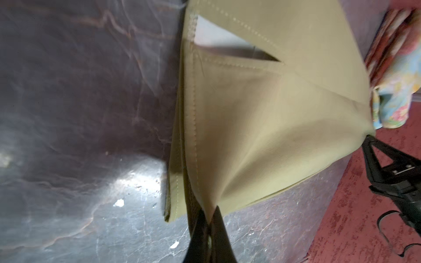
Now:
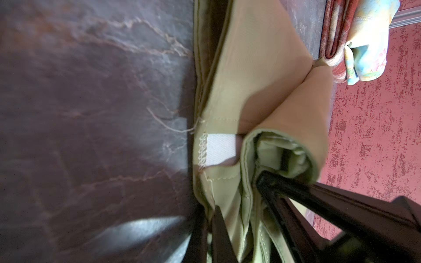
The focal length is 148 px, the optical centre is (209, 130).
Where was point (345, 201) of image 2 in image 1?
moved
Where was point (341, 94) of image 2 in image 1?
hidden
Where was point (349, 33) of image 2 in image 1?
[379, 81]
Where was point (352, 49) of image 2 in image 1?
[379, 95]
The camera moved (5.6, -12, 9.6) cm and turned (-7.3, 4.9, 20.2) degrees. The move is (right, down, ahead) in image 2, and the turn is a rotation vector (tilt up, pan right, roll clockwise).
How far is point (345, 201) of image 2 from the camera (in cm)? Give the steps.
In image 1: it moved, so can't triangulate
Depth by eye ≈ 8.8 cm
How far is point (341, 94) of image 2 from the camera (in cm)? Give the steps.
In image 1: hidden, so can't triangulate
Depth by eye ≈ 58.5 cm
